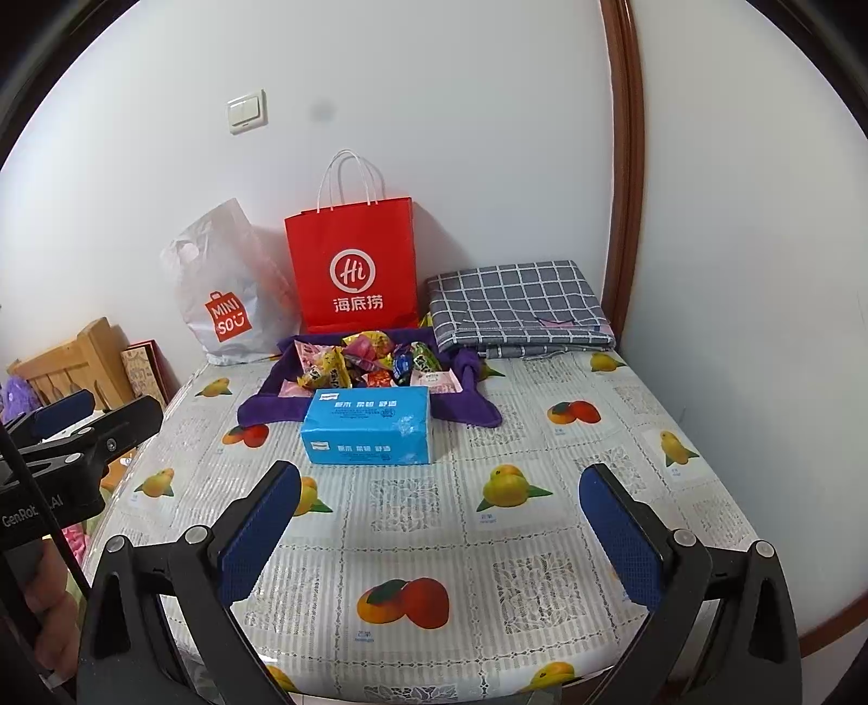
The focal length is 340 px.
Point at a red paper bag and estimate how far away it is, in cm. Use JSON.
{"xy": [353, 253], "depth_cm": 55.3}
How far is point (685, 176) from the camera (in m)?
0.412
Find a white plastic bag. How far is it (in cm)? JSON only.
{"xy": [236, 302], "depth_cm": 54.2}
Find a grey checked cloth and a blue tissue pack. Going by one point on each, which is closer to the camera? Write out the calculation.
Grey checked cloth: pixel (531, 309), depth: about 63.9 cm
Blue tissue pack: pixel (375, 424), depth: about 37.2 cm
Comparison: 37.2 < 63.9
Answer: blue tissue pack
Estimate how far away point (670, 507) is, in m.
0.297
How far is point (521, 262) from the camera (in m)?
0.708
